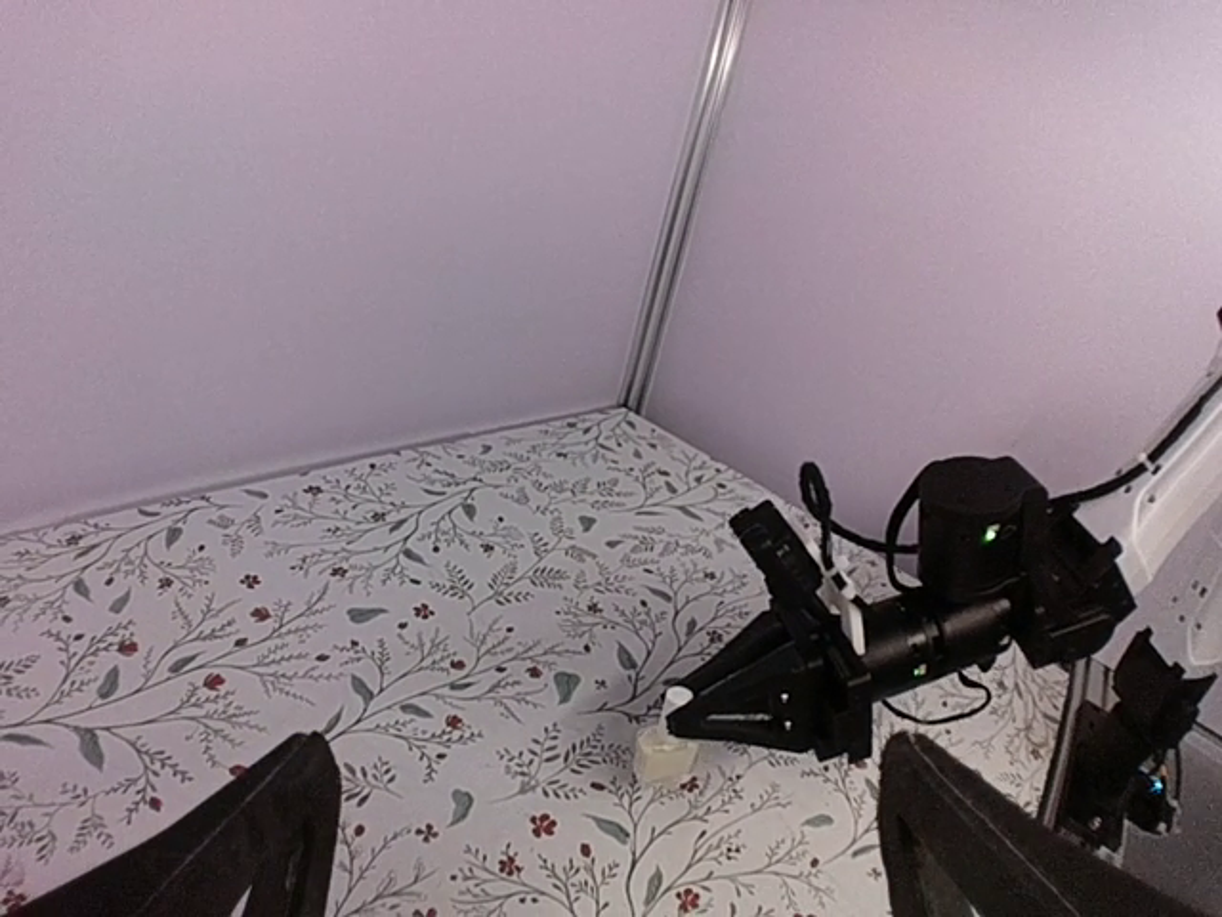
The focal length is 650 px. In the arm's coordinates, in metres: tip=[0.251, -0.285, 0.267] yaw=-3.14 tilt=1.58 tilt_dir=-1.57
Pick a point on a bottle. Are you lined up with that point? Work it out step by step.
Bottle: pixel (663, 755)
Spot straight below the gripper: below the image
Offset right in the image ≈ 0.084 m
Offset up in the image ≈ 0.177 m
Image right, in the arm's axes = (cos(yaw), sin(yaw)) = (cos(-3.14), sin(-3.14)) = (-1.000, -0.002)
Image up, in the arm's axes = (-sin(yaw), cos(yaw)) = (0.002, -1.000)
Move = offset right × image right + offset up × image up = 0.084 × (-1.000, -0.002) + 0.177 × (0.002, -1.000) = (-0.084, -0.177) m
Target = tip + move = (0.251, -0.285) + (-0.084, -0.177) = (0.167, -0.462) m
Distance to move = √((-0.084)² + (-0.177)²) = 0.196 m
Lined up (within 0.02 m)? 0.196 ≥ 0.02, so no
